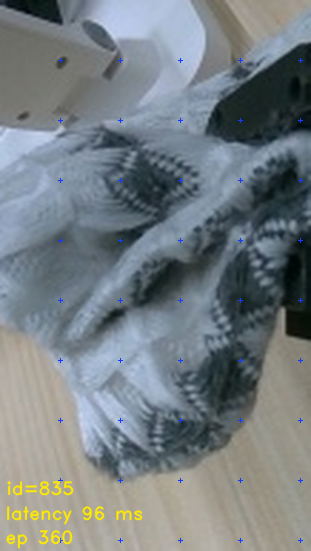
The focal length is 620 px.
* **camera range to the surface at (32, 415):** 26.8 cm
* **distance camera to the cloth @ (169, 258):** 8.9 cm
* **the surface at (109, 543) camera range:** 21.9 cm
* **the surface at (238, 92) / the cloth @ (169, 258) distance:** 2.8 cm
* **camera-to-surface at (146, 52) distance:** 21.4 cm
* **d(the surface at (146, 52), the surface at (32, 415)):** 15.4 cm
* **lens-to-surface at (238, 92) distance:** 9.3 cm
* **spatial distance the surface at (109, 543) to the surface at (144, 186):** 16.5 cm
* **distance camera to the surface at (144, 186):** 9.4 cm
